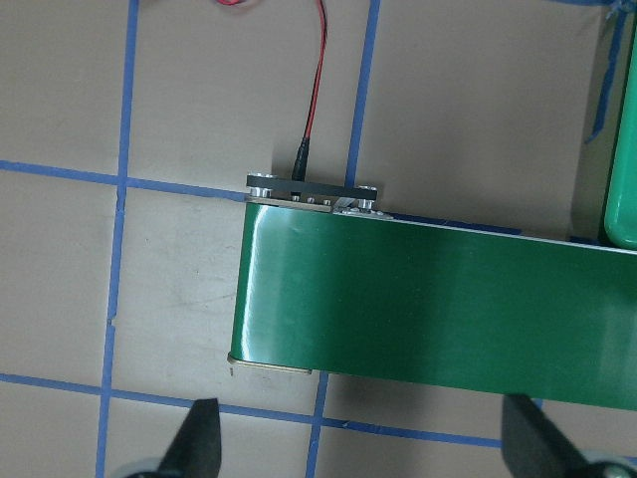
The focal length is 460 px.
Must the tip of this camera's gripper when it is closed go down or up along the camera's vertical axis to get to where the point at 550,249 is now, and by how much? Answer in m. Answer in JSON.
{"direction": "up", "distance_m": 0.050}

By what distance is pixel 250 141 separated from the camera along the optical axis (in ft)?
1.575

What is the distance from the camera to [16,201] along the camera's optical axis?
0.493 metres

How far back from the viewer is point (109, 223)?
49.4 cm

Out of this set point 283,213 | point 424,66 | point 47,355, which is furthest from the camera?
point 47,355

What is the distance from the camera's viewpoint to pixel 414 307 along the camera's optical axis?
0.423 m

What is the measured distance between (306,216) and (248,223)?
5.3cm

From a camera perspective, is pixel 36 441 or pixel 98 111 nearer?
pixel 98 111

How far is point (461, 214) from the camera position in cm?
48.7

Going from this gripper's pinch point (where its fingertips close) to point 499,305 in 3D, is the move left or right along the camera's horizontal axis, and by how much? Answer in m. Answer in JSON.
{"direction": "right", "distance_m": 0.150}

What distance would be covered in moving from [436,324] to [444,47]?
275 millimetres

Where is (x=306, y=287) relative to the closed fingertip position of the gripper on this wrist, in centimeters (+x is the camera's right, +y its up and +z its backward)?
(-2.6, 1.5, -26.3)

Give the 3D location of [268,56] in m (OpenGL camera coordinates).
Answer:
(-0.054, 0.187, -0.468)

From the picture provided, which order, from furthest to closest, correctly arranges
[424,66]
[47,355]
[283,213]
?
[47,355]
[424,66]
[283,213]

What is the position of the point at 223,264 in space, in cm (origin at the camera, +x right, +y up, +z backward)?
(-10.5, -2.5, -49.8)

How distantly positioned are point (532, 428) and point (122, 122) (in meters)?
0.476

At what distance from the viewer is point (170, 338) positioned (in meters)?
0.510

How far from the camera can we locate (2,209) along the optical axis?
0.494 metres

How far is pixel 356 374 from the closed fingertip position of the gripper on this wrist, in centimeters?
28.1

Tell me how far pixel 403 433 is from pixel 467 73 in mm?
394

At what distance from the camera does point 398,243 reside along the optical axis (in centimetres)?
41.7

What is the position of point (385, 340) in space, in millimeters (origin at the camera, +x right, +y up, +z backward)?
(60, -92, -427)

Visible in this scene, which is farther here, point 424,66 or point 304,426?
point 304,426

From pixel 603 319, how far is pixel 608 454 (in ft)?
0.654

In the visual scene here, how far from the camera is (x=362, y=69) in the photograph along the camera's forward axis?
46.9 centimetres

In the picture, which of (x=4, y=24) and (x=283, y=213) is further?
(x=4, y=24)

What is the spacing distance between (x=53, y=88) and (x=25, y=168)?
90 mm
